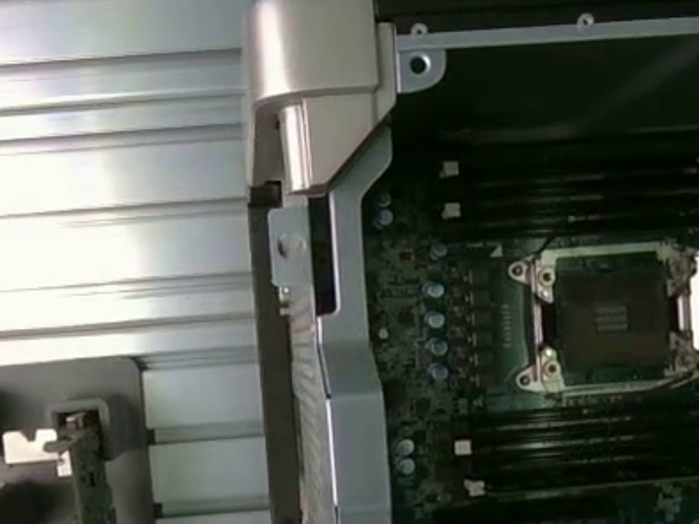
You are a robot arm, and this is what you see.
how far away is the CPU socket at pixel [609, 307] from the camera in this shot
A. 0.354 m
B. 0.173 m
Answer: A
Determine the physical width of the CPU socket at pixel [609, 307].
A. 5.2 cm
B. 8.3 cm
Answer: B
